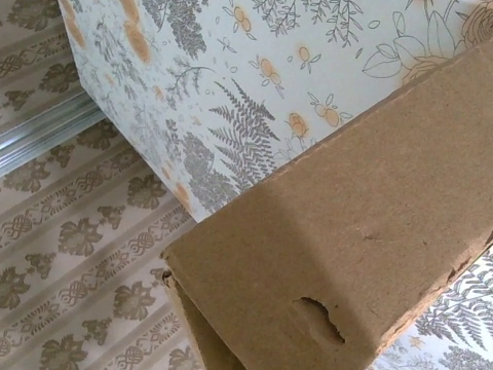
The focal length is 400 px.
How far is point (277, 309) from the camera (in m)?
0.091
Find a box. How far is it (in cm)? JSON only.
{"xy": [295, 284], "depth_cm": 9.3}
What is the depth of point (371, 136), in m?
0.113
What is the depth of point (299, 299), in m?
0.092
